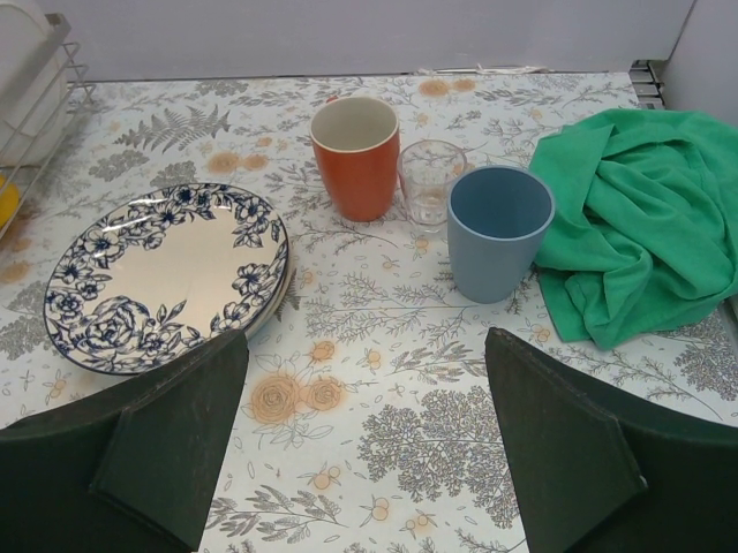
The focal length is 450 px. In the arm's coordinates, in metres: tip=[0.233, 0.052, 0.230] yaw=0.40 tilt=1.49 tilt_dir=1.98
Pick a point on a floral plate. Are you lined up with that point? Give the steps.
Floral plate: pixel (180, 267)
Where the gripper would land if lowered straight down: (396, 484)
Gap right in the picture ≈ -0.194 m
Gap up in the picture ≈ 0.184 m
Picture right, in the arm's axes = (cos(yaw), sin(yaw)) = (cos(0.40), sin(0.40)) = (0.921, 0.389)
Picture up, in the arm's axes = (-sin(yaw), cos(yaw)) = (-0.389, 0.921)
Move = gap right × picture right + gap up × picture up = -0.194 × (0.921, 0.389) + 0.184 × (-0.389, 0.921) = (-0.250, 0.094) m
New position = tip + move = (0.233, 0.052) + (-0.250, 0.094) = (-0.017, 0.146) m
Length of the move = √((-0.250)² + 0.094²) = 0.267 m
Lined up (within 0.02 m)? 0.267 ≥ 0.02, so no
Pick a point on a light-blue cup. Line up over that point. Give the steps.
Light-blue cup: pixel (501, 206)
Where the gripper would land if lowered straight down: (396, 484)
Gap right in the picture ≈ 0.097 m
Gap up in the picture ≈ 0.198 m
Picture right, in the arm's axes = (cos(yaw), sin(yaw)) = (cos(0.40), sin(0.40)) = (0.921, 0.389)
Picture up, in the arm's axes = (-sin(yaw), cos(yaw)) = (-0.389, 0.921)
Move = gap right × picture right + gap up × picture up = 0.097 × (0.921, 0.389) + 0.198 × (-0.389, 0.921) = (0.012, 0.220) m
New position = tip + move = (0.233, 0.052) + (0.012, 0.220) = (0.245, 0.272) m
Length of the move = √(0.012² + 0.220²) = 0.220 m
Lined up already (within 0.02 m)? 0.220 ≥ 0.02, so no
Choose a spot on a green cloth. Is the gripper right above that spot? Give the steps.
Green cloth: pixel (637, 258)
Where the gripper would land if lowered straight down: (396, 484)
Gap right in the picture ≈ 0.188 m
Gap up in the picture ≈ 0.140 m
Picture right, in the arm's axes = (cos(yaw), sin(yaw)) = (cos(0.40), sin(0.40)) = (0.921, 0.389)
Picture up, in the arm's axes = (-sin(yaw), cos(yaw)) = (-0.389, 0.921)
Move = gap right × picture right + gap up × picture up = 0.188 × (0.921, 0.389) + 0.140 × (-0.389, 0.921) = (0.119, 0.202) m
New position = tip + move = (0.233, 0.052) + (0.119, 0.202) = (0.352, 0.254) m
Length of the move = √(0.119² + 0.202²) = 0.234 m
Lined up (within 0.02 m)? 0.234 ≥ 0.02, so no
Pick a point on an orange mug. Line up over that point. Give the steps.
Orange mug: pixel (354, 131)
Where the gripper would land if lowered straight down: (396, 484)
Gap right in the picture ≈ -0.028 m
Gap up in the picture ≈ 0.306 m
Picture right, in the arm's axes = (cos(yaw), sin(yaw)) = (cos(0.40), sin(0.40)) = (0.921, 0.389)
Picture up, in the arm's axes = (-sin(yaw), cos(yaw)) = (-0.389, 0.921)
Move = gap right × picture right + gap up × picture up = -0.028 × (0.921, 0.389) + 0.306 × (-0.389, 0.921) = (-0.145, 0.271) m
New position = tip + move = (0.233, 0.052) + (-0.145, 0.271) = (0.088, 0.323) m
Length of the move = √((-0.145)² + 0.271²) = 0.307 m
Lined up already (within 0.02 m)? 0.307 ≥ 0.02, so no
